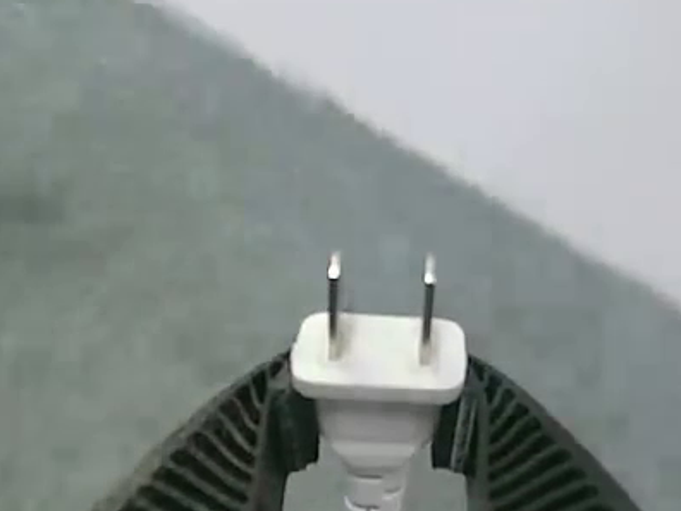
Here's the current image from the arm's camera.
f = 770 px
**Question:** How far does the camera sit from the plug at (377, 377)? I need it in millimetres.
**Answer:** about 112 millimetres

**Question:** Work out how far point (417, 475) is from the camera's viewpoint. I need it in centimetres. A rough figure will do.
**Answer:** about 28 centimetres

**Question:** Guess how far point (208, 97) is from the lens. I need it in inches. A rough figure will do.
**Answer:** about 16 inches

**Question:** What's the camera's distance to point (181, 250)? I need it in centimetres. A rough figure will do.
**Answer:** about 32 centimetres

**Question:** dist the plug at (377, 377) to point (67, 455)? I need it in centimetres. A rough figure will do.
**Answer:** about 15 centimetres

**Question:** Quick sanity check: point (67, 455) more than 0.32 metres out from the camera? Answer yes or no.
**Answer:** no

